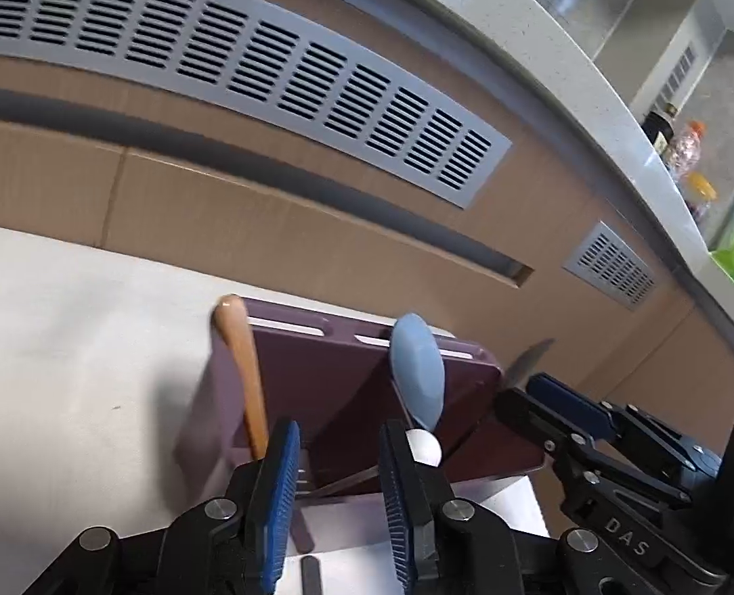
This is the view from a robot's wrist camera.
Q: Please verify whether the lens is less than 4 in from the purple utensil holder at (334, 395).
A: no
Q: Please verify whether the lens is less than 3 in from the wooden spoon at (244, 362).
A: no
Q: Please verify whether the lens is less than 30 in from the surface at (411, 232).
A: yes
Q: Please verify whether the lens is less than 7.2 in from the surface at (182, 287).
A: no
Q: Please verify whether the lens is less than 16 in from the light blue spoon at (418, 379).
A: yes
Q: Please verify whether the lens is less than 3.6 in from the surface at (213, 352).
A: no
